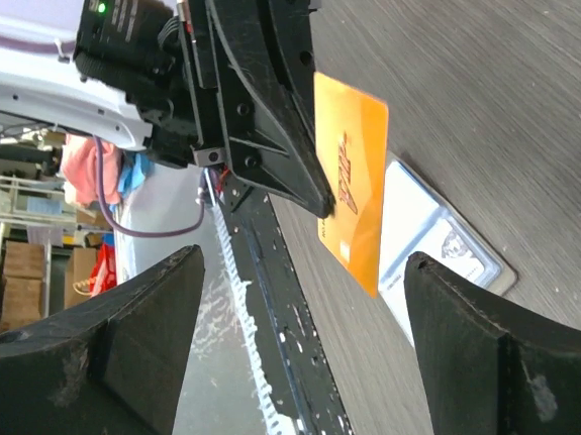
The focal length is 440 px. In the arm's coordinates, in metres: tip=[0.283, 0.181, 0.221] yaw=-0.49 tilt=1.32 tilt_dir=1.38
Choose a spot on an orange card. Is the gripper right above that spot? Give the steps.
Orange card: pixel (350, 111)
Going straight down, the gripper lands at: (385, 273)
Gap right in the image ~ 0.016 m, after correcting for the viewing angle (in raw pixels, the point is left of the landing spot)
Gap up in the image ~ 0.054 m
Image right, in the arm's axes = (cos(yaw), sin(yaw)) = (cos(-0.49), sin(-0.49)) = (0.882, -0.471)
Image up, in the arm's axes = (-sin(yaw), cos(yaw)) = (0.471, 0.882)
Move = gap right * image right + gap up * image up = 0.016 * (0.882, -0.471) + 0.054 * (0.471, 0.882) = (0.040, 0.040) m
New position = tip + move = (0.283, 0.181) + (0.040, 0.040) = (0.323, 0.221) m
Length of the move = sqrt(0.040**2 + 0.040**2) = 0.057 m
Lined up (within 0.02 m)? 0.057 >= 0.02, so no
